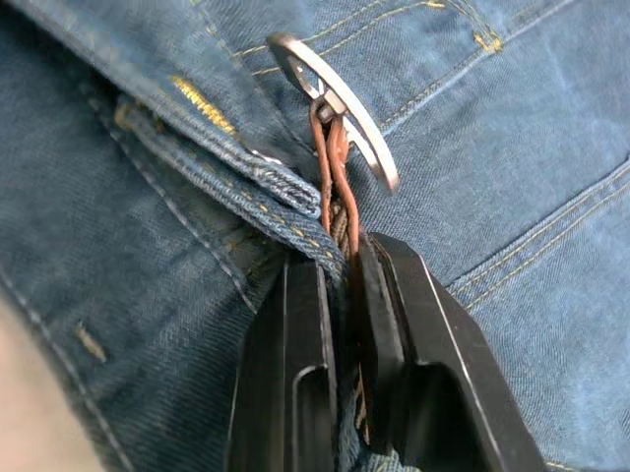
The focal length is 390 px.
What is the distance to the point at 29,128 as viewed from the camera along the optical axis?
8.1cm

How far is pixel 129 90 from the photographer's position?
3.06 inches

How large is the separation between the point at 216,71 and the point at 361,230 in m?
0.05

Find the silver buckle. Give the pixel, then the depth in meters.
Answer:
(339, 107), 0.091 meters

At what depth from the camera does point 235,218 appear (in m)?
0.09

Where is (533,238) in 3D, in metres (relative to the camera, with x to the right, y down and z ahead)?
(0.071, 0.002, 0.125)

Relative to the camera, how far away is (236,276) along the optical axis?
0.09 meters

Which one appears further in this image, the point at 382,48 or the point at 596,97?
the point at 596,97

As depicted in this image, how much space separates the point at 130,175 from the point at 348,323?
5.8cm

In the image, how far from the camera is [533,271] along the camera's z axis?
0.12 meters

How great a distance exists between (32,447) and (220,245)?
50 mm

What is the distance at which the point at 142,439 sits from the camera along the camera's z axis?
73mm

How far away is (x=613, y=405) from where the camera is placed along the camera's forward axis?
11.8cm

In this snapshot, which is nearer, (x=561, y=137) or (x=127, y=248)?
(x=127, y=248)

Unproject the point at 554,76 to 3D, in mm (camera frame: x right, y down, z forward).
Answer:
(98, -63, 156)

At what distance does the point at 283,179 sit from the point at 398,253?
0.094 feet

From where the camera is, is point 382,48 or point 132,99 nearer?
point 132,99

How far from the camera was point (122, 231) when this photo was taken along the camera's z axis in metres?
0.08
